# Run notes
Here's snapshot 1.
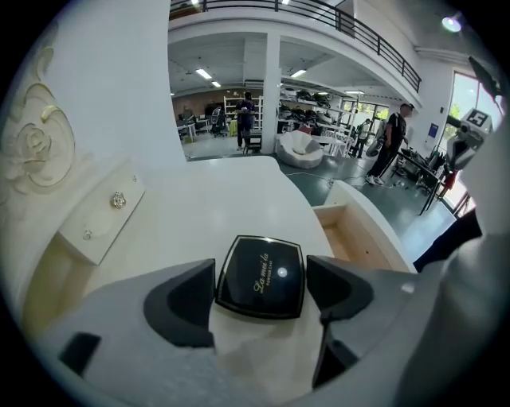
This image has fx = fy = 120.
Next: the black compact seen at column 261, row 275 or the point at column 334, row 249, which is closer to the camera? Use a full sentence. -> For the black compact seen at column 261, row 275 versus the point at column 334, row 249, closer to the camera is the black compact seen at column 261, row 275.
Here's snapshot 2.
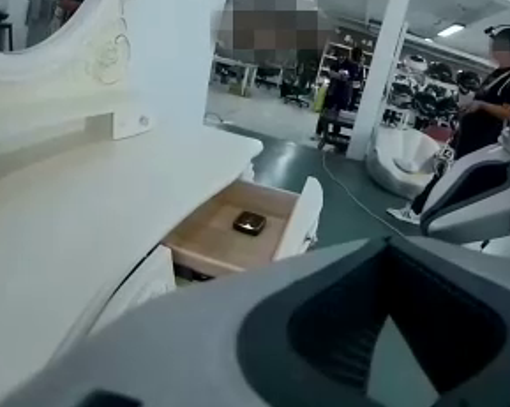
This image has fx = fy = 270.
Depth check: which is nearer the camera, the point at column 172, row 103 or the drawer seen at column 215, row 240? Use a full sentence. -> Comparing the point at column 172, row 103 with the drawer seen at column 215, row 240, the nearer to the camera is the drawer seen at column 215, row 240.
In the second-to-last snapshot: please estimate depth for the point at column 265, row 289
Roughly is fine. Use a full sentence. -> The estimated depth of the point at column 265, row 289 from the camera is 85 mm.
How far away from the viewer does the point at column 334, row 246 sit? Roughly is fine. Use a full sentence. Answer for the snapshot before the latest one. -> The picture puts the point at column 334, row 246 at a depth of 278 mm.
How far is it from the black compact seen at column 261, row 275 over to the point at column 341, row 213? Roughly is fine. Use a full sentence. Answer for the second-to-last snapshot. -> A straight line from the black compact seen at column 261, row 275 to the point at column 341, row 213 would be 302 mm long.
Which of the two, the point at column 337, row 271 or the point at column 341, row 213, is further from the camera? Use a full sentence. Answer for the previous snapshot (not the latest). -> Given the point at column 337, row 271 and the point at column 341, row 213, the farther one from the lens is the point at column 341, row 213.
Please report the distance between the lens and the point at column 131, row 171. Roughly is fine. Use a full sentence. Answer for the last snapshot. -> Measured from the camera, the point at column 131, row 171 is 624 mm away.
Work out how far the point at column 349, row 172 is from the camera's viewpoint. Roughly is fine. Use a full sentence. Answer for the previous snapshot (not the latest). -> The distance from the camera to the point at column 349, row 172 is 2221 mm.
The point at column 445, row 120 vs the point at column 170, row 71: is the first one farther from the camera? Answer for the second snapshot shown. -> yes
